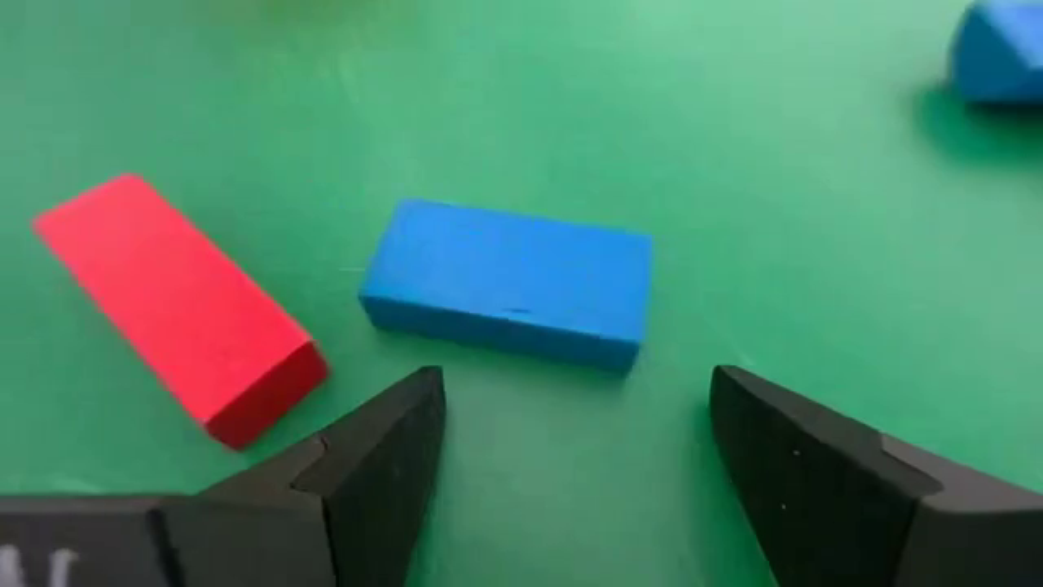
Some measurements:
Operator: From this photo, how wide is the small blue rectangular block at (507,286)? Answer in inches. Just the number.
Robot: 1.2
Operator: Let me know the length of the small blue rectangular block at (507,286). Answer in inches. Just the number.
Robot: 2.3
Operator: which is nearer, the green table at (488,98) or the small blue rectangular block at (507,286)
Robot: small blue rectangular block
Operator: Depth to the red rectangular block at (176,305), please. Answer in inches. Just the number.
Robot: 4.2
